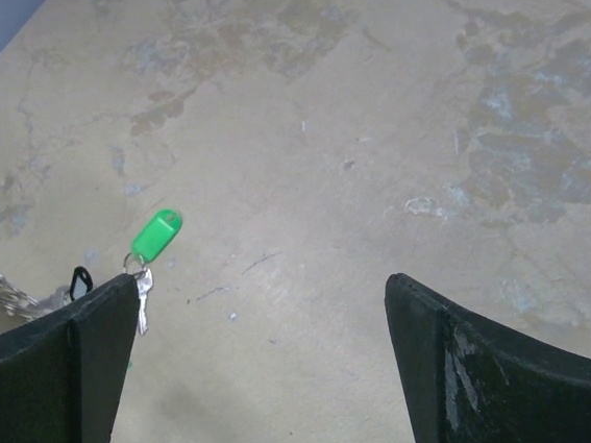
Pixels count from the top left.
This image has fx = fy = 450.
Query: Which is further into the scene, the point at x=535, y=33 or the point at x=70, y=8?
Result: The point at x=70, y=8
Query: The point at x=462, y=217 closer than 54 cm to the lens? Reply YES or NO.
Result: YES
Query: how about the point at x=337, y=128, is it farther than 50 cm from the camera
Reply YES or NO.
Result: NO
